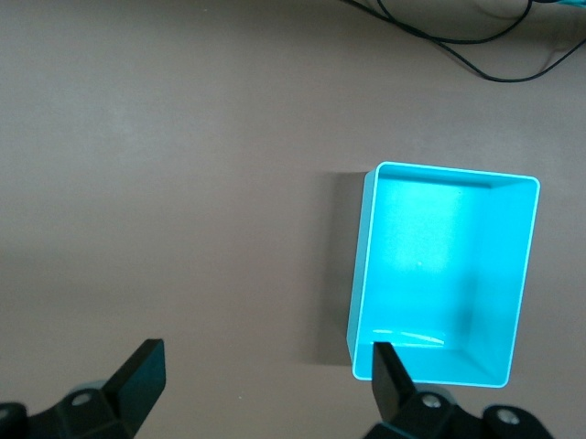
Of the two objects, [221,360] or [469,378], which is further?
[221,360]

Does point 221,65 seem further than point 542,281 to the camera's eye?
No

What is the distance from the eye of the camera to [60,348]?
0.595 metres

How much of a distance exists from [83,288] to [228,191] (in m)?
0.292

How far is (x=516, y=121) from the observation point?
599mm

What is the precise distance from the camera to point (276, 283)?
1.980 feet

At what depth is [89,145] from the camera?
1.857 ft

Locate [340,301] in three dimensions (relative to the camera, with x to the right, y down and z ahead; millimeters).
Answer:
(78, 139, 612)

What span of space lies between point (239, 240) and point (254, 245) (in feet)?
0.084

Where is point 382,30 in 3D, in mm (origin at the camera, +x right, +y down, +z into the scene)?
(142, -311, 573)

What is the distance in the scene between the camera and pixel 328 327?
24.24 inches

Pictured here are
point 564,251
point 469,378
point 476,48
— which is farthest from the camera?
point 564,251

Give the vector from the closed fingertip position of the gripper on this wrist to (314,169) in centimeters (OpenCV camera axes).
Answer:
(4.3, -14.5, 42.5)

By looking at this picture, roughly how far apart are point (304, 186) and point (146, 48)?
33.2cm

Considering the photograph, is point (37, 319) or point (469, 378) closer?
point (469, 378)

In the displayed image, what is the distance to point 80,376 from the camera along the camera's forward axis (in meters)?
0.601

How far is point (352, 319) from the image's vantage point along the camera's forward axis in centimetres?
58.1

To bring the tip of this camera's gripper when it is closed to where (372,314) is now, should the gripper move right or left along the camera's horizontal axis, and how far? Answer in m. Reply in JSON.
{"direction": "right", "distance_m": 0.145}

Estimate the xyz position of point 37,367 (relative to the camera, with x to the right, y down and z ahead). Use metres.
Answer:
(-0.437, 0.249, 0.596)

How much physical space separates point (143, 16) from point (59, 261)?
1.370ft

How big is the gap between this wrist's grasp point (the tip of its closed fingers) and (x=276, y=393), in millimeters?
521

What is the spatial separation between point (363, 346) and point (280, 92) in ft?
1.482

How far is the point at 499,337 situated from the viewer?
0.559m

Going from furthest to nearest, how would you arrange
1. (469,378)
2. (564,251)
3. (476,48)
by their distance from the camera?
(564,251), (476,48), (469,378)

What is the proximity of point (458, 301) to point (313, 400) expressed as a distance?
31.1cm

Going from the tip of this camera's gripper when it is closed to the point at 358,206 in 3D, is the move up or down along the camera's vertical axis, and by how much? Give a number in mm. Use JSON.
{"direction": "up", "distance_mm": 85}

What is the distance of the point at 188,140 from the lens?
57.4 cm
